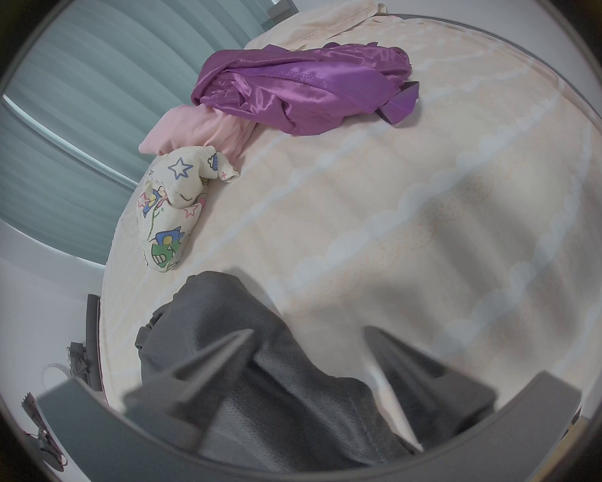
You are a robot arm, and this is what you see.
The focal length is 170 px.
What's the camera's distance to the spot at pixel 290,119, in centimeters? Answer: 14.5 centimeters
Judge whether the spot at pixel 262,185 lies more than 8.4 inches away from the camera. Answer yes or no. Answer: no
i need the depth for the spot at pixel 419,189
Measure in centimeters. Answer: 9.5 centimeters
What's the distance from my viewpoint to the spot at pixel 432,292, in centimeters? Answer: 7.5 centimeters
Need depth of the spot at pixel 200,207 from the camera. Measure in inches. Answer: 7.6 inches
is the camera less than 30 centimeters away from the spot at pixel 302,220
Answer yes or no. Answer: yes
